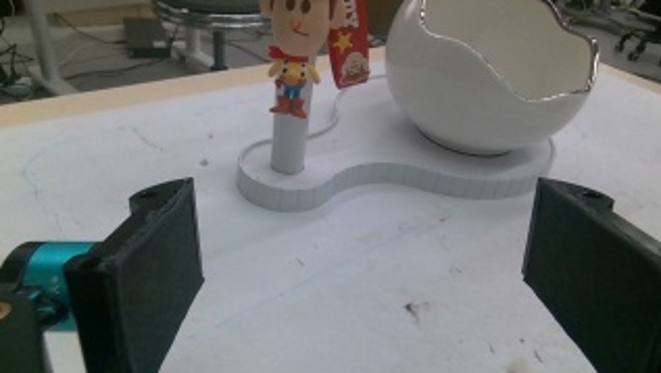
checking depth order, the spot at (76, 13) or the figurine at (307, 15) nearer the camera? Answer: The figurine at (307, 15).
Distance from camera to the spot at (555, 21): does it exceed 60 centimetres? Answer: Nope.
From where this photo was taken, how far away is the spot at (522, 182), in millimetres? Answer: 305 millimetres.
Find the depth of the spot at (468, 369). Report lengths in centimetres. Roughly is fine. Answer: 19 centimetres.
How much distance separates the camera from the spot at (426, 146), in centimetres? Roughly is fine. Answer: 31 centimetres.
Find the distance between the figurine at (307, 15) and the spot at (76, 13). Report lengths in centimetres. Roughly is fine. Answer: 228 centimetres.
